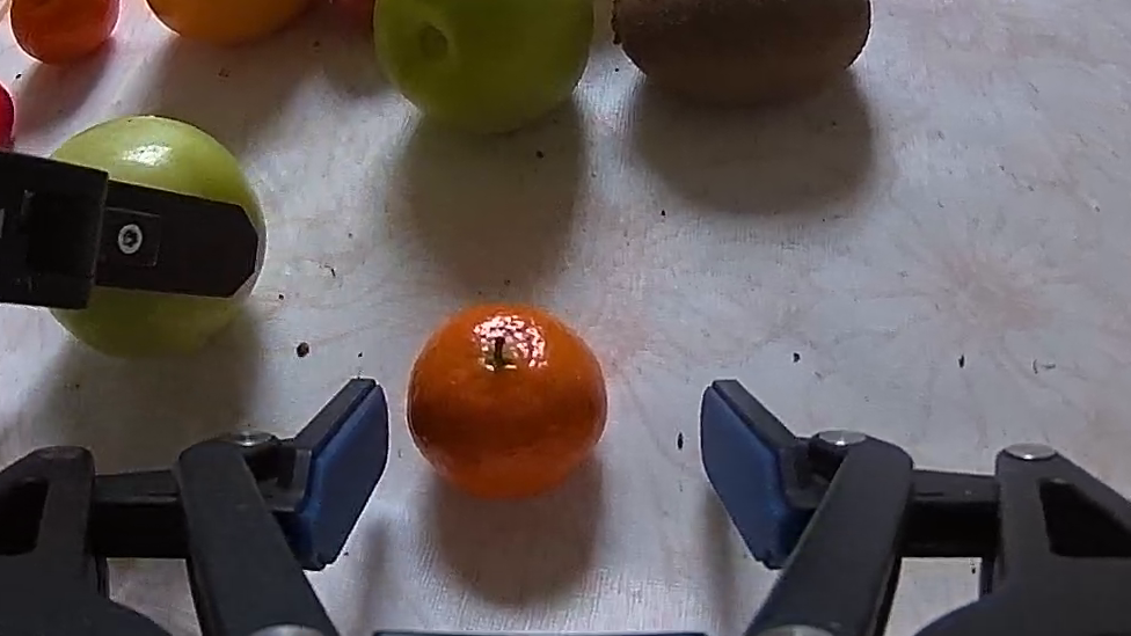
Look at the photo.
### Determine the physical width of the dimpled mandarin. (Unit: cm) Round it. Say it as you would aloud.
three centimetres

